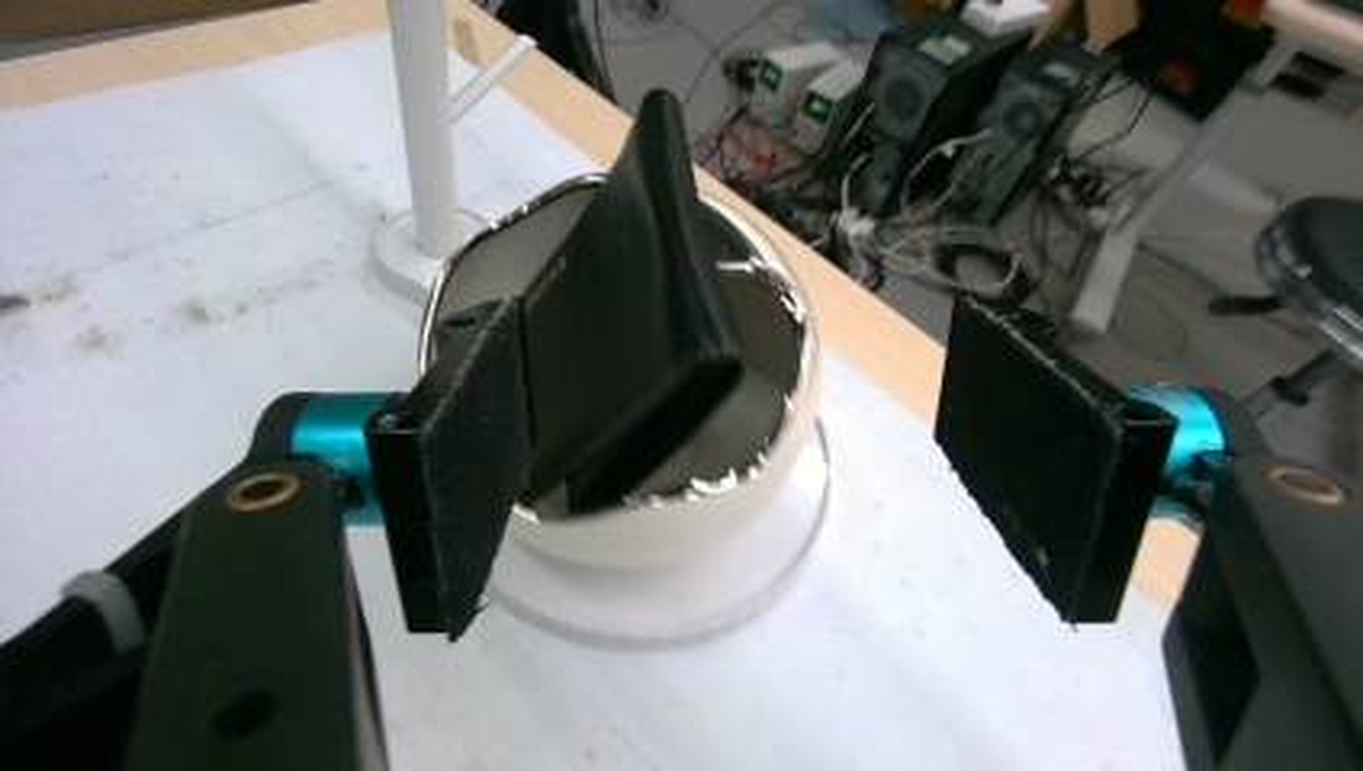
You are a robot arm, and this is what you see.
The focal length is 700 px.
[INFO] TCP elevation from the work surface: 167 mm
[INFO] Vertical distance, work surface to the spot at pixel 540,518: 70 mm
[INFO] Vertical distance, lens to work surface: 255 mm
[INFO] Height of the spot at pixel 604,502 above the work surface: 82 mm
